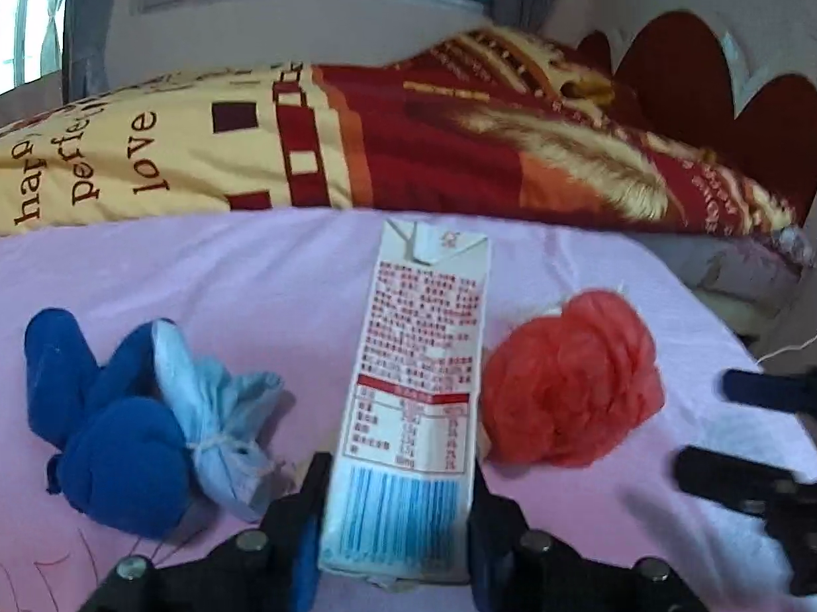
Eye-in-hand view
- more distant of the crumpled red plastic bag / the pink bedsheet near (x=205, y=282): the pink bedsheet
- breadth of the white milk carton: 34 mm
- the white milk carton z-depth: 108 mm
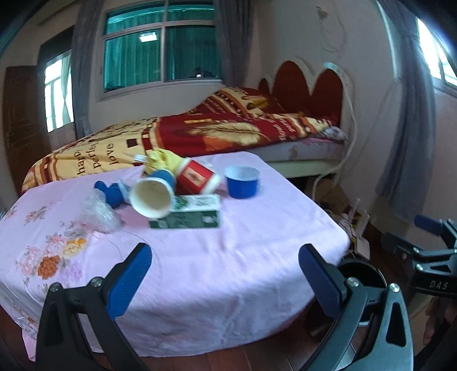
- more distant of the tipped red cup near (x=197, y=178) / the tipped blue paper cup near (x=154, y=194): the tipped red cup
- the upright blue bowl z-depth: 352 mm
